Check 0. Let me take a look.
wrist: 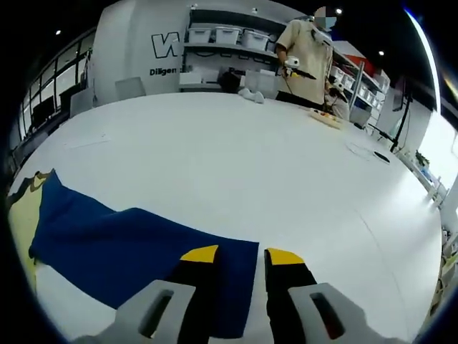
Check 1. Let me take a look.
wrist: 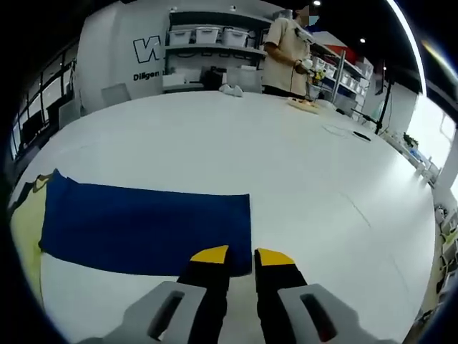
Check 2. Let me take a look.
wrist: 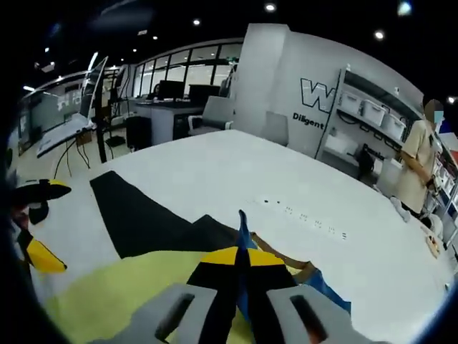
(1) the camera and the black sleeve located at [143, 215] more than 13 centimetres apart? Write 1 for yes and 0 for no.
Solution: 1
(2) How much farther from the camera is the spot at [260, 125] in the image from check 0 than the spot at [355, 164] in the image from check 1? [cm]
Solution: 9.2 centimetres
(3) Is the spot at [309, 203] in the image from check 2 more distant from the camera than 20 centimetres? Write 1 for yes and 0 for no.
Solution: 1
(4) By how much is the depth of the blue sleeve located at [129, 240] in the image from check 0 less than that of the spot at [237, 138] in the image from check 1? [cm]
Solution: 18.7 centimetres
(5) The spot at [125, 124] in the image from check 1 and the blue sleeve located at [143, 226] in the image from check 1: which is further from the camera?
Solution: the spot at [125, 124] in the image from check 1
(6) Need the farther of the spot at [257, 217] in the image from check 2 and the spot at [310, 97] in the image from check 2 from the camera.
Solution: the spot at [310, 97] in the image from check 2
